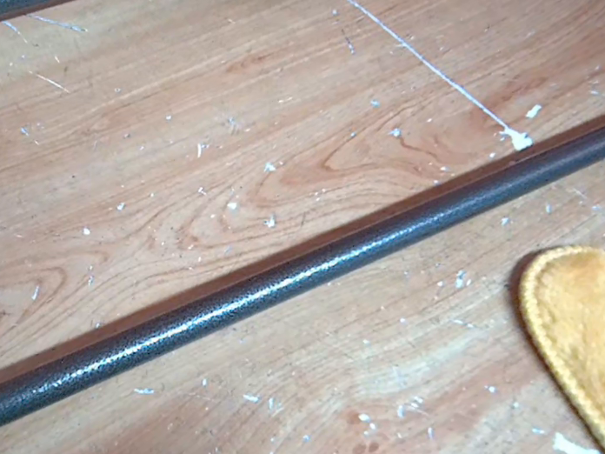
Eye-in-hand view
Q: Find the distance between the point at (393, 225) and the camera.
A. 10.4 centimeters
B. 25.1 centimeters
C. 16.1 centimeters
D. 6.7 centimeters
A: B. 25.1 centimeters
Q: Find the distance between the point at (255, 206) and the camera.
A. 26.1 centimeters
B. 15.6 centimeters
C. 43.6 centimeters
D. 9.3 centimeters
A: A. 26.1 centimeters
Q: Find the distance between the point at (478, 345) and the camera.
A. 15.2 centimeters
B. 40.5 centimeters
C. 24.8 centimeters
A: C. 24.8 centimeters
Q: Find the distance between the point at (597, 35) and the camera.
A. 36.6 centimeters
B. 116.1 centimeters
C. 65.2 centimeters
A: A. 36.6 centimeters
